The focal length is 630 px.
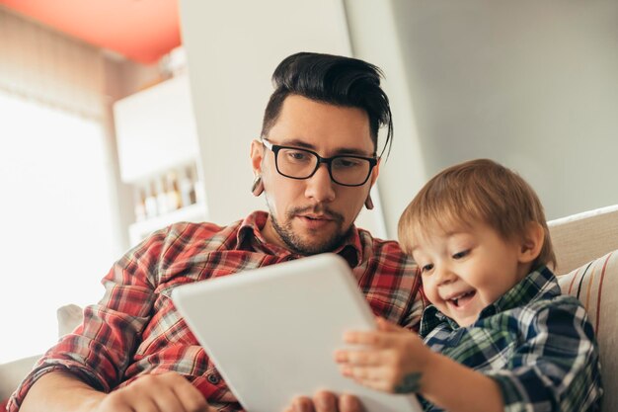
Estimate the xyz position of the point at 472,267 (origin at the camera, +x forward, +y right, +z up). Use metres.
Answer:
(0.92, 0.24, -0.09)

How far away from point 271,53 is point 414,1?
573 mm

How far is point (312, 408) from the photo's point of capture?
0.76 meters

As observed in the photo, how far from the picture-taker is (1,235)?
391 cm

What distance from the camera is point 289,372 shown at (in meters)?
0.74

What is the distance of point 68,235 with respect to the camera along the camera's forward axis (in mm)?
4367

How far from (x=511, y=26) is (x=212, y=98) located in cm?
115

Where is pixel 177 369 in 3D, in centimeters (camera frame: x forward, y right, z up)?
(115, -24, -30)

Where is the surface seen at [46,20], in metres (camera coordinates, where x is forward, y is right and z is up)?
(4.33, -1.81, 1.28)

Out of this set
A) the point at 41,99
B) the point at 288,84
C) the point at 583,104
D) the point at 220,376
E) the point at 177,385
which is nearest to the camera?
the point at 177,385

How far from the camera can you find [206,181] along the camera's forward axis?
2.41m

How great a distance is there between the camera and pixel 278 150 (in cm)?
136

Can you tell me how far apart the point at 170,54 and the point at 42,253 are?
70.9 inches

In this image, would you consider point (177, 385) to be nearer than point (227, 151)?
Yes

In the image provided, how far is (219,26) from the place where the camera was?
2496mm

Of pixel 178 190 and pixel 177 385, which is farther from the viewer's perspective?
pixel 178 190

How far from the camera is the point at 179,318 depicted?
1213 mm

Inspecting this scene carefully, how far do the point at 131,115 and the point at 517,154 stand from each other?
11.4ft

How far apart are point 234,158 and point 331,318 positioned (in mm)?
1782

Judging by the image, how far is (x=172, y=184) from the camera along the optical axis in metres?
4.66

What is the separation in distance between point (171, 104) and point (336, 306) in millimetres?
4067

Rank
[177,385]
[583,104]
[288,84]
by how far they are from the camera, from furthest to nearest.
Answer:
[583,104]
[288,84]
[177,385]

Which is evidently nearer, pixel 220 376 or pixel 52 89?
pixel 220 376
